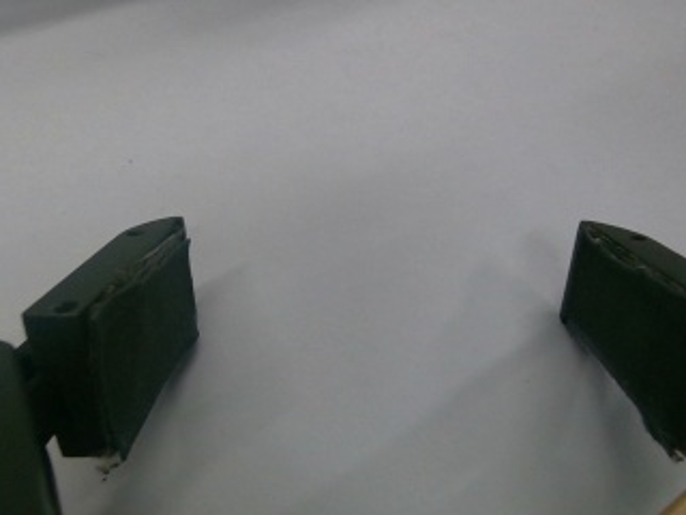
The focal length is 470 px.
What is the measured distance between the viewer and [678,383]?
2.62 inches

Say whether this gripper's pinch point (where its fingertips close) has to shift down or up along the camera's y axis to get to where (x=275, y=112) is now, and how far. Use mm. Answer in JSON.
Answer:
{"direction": "up", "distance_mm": 39}

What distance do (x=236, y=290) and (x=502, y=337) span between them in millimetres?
61

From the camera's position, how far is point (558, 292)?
108 mm

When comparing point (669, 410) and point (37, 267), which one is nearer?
point (669, 410)

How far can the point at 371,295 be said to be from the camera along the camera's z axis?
107mm

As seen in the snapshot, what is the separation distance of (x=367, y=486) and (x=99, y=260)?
0.061 metres

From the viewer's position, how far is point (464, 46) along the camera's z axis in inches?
6.38

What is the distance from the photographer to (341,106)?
144 millimetres

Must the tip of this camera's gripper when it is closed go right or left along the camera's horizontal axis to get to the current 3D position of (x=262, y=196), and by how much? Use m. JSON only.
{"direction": "left", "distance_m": 0.027}

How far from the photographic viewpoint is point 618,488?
0.086 meters

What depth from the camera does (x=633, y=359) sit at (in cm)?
7.5

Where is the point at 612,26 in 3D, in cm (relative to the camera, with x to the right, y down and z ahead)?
(10.0, -8.6, 17.0)

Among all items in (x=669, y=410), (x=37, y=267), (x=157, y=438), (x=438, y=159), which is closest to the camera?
(x=669, y=410)

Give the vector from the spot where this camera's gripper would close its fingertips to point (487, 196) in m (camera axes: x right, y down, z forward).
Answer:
(0.032, -0.012, 0.016)

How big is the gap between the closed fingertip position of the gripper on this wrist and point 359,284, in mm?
11

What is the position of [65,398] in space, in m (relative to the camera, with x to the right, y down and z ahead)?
(-0.037, 0.019, 0.062)

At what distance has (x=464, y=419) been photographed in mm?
92

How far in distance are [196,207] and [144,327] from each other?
54 mm

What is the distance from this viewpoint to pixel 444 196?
124 millimetres

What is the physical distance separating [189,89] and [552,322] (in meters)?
0.125

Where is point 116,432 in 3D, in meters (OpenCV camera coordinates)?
(-0.031, 0.024, 0.065)

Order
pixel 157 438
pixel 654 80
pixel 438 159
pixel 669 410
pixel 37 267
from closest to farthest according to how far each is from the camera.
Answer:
pixel 669 410 → pixel 157 438 → pixel 37 267 → pixel 438 159 → pixel 654 80

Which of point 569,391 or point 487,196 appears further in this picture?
point 487,196

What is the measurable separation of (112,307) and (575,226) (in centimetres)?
10.8

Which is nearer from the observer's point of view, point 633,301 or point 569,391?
point 633,301

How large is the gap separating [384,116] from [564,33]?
83mm
